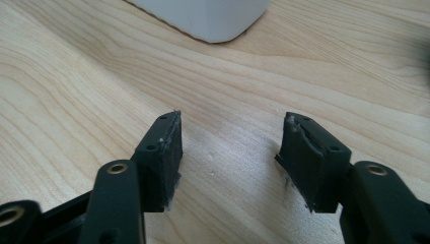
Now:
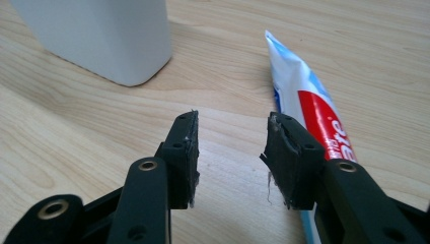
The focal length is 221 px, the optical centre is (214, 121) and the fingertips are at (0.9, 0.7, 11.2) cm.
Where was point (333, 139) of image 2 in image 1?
out of view
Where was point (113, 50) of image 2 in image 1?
out of view
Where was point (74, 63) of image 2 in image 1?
[134, 4]
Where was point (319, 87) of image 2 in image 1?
out of view
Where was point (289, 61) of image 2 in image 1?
out of view
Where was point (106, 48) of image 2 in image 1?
out of view
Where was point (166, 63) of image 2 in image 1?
[260, 17]
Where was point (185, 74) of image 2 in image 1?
[287, 35]
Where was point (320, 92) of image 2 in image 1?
out of view
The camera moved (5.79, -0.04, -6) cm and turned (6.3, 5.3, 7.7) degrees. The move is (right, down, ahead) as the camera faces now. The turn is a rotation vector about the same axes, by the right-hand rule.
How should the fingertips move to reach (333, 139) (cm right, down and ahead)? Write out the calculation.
Match in image 1: out of view, so can't triangulate
Depth by eye ~ 13.1 cm
Right of the camera = (x - centre x) * depth / focal length = (333 - 214) * 13.1 / 221 = 7.1 cm
Down from the camera = (y - centre y) * depth / focal length = (139 - 121) * 13.1 / 221 = 1.1 cm
From the fingertips = (right, down, depth) - fingertips = (7.1, 1.1, 13.1) - (0.9, 0.7, 11.2) = (6.2, 0.4, 1.9) cm
Between the fingers? no
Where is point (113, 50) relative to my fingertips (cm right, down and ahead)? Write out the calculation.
Match in image 1: out of view, so can't triangulate
Depth by eye ~ 17.3 cm
Right of the camera = (x - centre x) * depth / focal length = (113 - 214) * 17.3 / 221 = -7.9 cm
Down from the camera = (y - centre y) * depth / focal length = (50 - 121) * 17.3 / 221 = -5.6 cm
From the fingertips = (right, down, depth) - fingertips = (-7.9, -5.6, 17.3) - (0.9, 0.7, 11.2) = (-8.8, -6.3, 6.1) cm
Between the fingers? no
